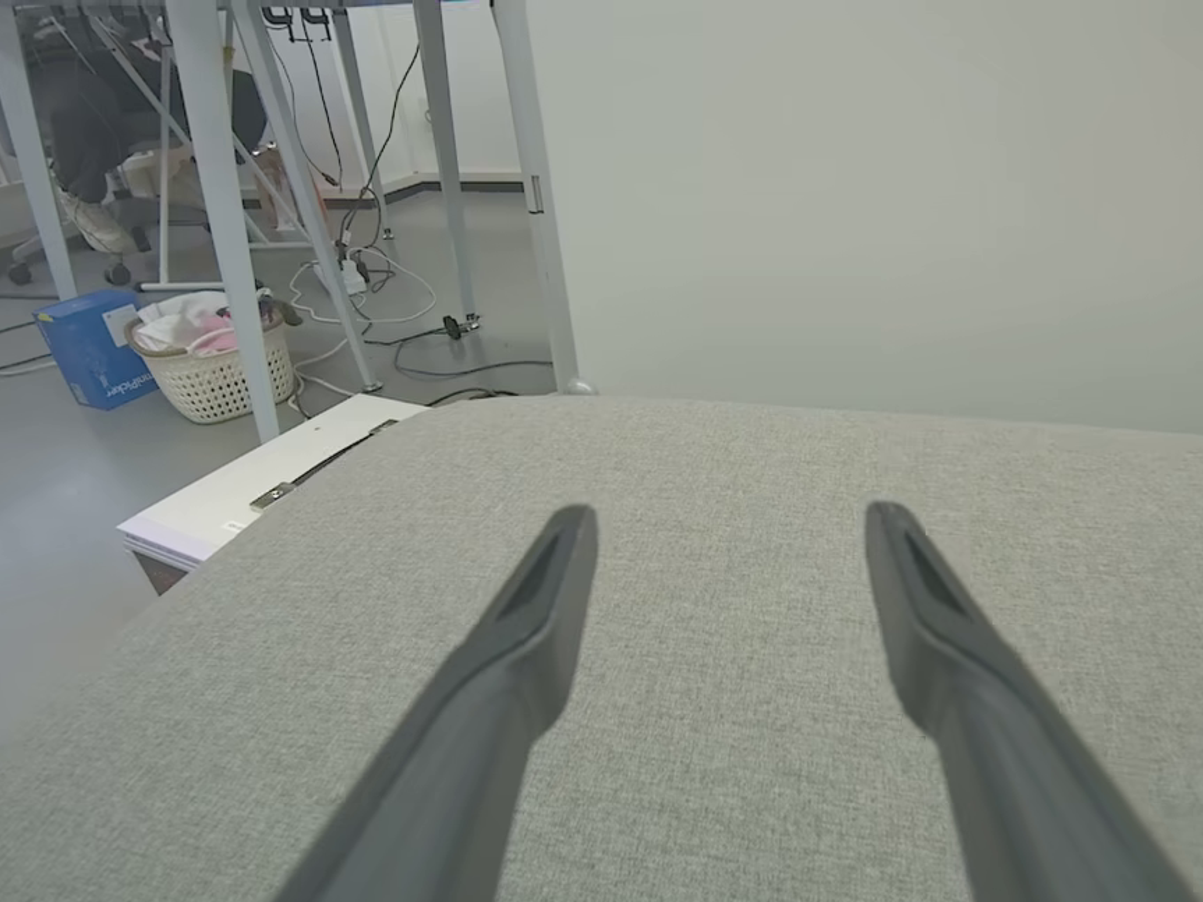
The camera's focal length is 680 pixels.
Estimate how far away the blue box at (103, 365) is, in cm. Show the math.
True span ≈ 21.4 cm
Opposite edges: (81, 296), (116, 406)
Apparent span = √((116 - 81)² + (406 - 296)²) = 115 px
Depth = focal length × true span / apparent span = 680 × 21.4 / 115 = 126.5 cm
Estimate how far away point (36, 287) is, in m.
2.009
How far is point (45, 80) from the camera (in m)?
1.639
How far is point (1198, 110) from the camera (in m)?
0.480
